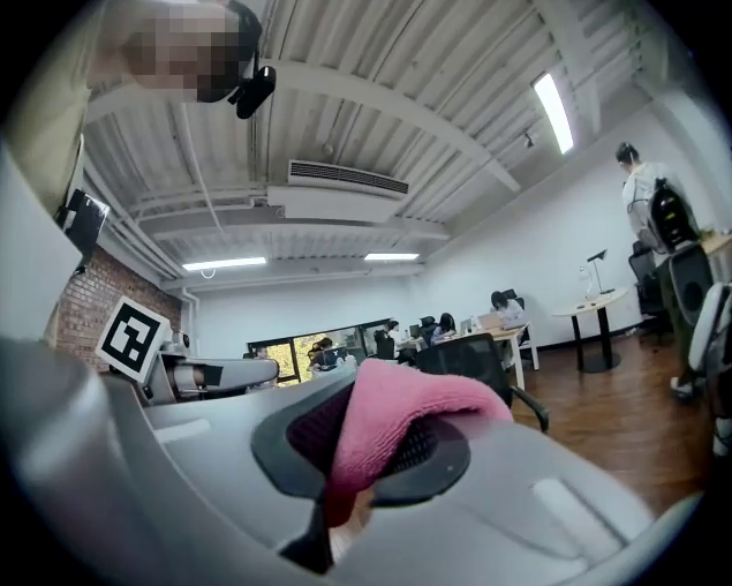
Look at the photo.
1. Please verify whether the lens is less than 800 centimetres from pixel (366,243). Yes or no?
Yes.
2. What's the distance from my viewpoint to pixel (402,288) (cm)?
Pixel (402,288) sits about 497.9 centimetres away.
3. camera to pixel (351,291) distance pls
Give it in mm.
Estimated at 4283 millimetres.
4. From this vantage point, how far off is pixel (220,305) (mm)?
About 2922 millimetres from the camera.
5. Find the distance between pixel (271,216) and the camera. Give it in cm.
Roughly 195.6 centimetres.
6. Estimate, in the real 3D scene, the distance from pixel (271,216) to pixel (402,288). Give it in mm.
They're about 3886 millimetres apart.
